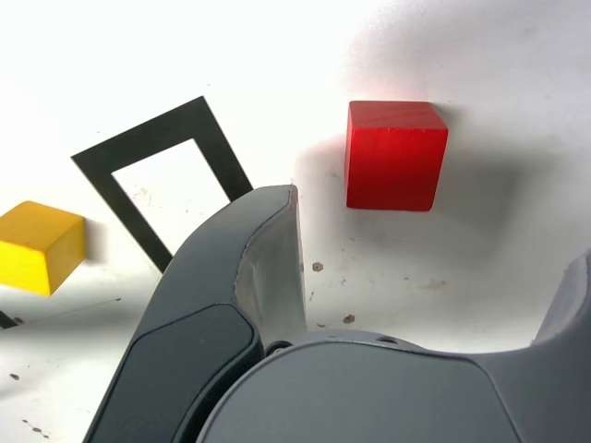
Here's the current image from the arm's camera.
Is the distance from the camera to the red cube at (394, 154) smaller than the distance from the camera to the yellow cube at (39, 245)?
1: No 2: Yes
2
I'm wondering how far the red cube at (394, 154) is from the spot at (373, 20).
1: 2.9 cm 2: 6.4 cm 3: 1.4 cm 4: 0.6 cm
2
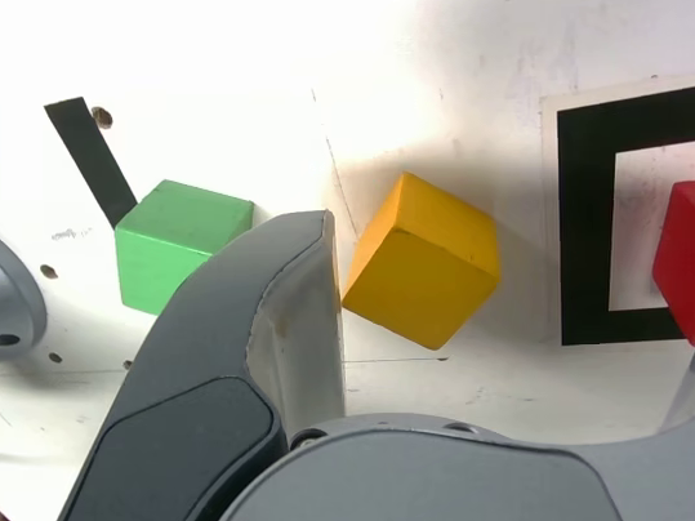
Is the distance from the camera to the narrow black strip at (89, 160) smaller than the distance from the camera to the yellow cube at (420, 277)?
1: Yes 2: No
2
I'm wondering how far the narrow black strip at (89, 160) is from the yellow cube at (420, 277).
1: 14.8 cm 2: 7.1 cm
1
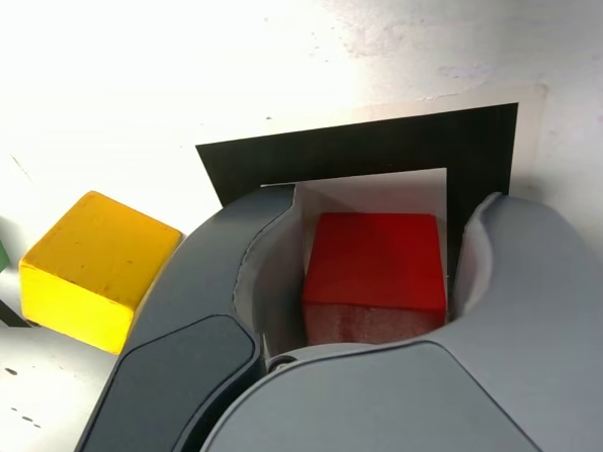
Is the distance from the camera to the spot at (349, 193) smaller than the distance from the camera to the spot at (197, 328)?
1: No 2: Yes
1
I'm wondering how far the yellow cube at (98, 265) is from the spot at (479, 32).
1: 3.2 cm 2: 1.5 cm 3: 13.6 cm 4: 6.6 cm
3
